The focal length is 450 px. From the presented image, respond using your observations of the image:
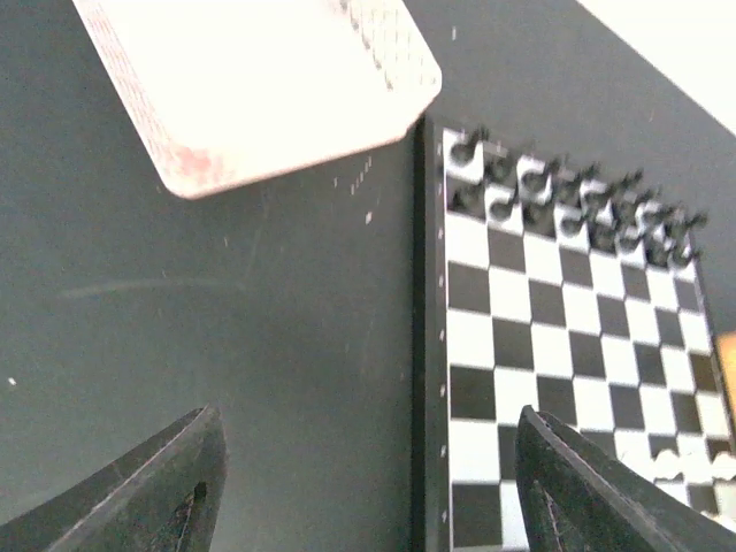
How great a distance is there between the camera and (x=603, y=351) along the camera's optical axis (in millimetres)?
309

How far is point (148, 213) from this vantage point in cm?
23.0

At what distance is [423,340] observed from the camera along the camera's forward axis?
0.26 m

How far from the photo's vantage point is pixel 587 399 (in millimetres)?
290

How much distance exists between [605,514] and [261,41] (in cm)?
31.9

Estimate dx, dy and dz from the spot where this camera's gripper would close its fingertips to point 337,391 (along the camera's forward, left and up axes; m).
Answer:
(0.145, 0.018, -0.027)

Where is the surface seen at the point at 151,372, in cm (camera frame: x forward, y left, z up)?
(20.8, 10.2, -4.3)

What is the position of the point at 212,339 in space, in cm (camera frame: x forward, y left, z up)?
(22.4, 7.9, -3.0)

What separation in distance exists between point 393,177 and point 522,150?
0.11 metres

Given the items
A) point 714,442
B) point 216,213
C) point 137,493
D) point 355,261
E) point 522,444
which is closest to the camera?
point 137,493

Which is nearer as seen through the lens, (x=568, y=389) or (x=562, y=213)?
(x=568, y=389)

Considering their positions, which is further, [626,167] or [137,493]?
[626,167]

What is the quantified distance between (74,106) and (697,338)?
0.46 metres

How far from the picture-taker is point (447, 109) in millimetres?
344

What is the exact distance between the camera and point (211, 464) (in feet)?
0.28

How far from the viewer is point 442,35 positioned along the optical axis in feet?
1.21

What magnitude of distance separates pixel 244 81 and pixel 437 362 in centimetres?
20.7

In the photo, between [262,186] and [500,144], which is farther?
[500,144]

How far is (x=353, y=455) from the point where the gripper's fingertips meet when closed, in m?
0.15

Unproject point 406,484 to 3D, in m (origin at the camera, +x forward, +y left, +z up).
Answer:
(0.240, -0.019, -0.110)

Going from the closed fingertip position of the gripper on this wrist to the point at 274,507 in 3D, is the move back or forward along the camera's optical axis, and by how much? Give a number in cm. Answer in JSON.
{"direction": "forward", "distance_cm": 11.6}

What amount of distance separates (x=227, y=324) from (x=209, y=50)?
174 mm

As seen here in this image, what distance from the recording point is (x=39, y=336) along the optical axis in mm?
195

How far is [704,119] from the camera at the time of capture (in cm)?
52.0

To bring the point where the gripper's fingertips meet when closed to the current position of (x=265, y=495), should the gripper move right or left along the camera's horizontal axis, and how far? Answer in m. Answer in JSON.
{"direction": "left", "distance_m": 0.051}

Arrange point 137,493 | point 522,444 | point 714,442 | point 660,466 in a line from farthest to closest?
1. point 714,442
2. point 660,466
3. point 522,444
4. point 137,493

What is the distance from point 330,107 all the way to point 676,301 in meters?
0.31
